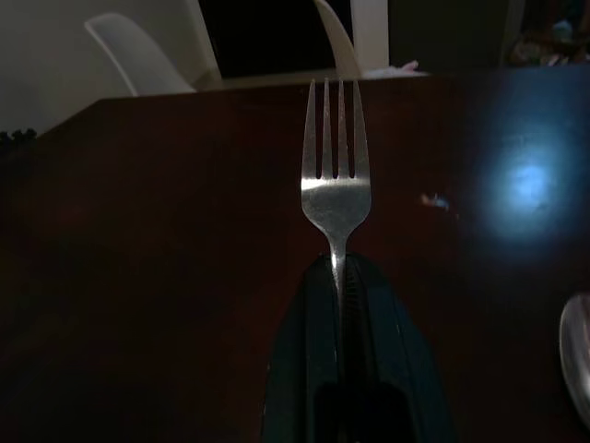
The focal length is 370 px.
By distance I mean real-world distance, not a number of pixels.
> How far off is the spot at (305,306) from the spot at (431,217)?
19.4 centimetres
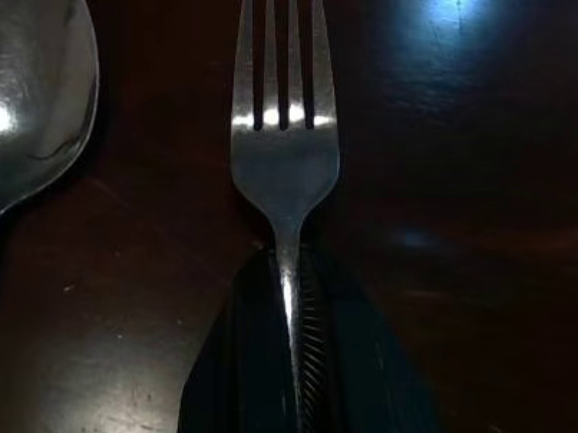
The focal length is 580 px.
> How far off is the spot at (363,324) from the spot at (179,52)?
8.1 centimetres
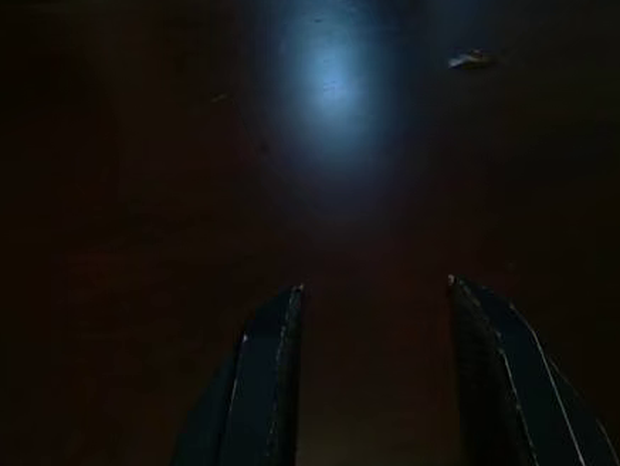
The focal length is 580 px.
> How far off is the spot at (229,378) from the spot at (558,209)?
16.8 centimetres
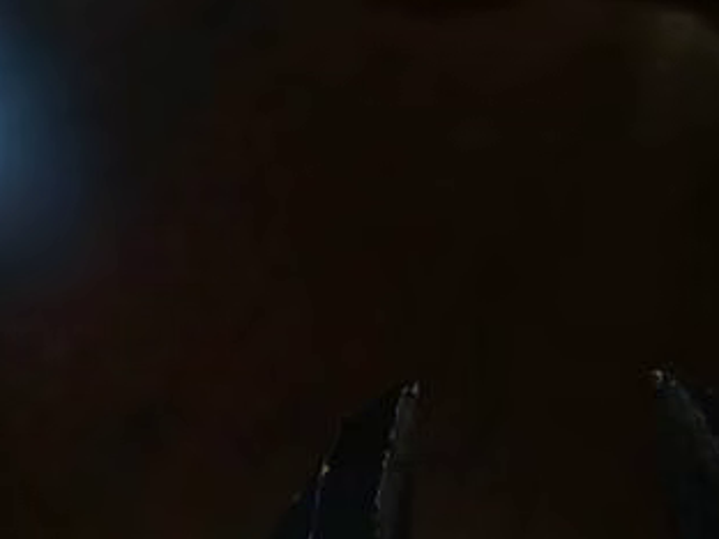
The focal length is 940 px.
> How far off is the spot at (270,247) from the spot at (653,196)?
9.1 centimetres
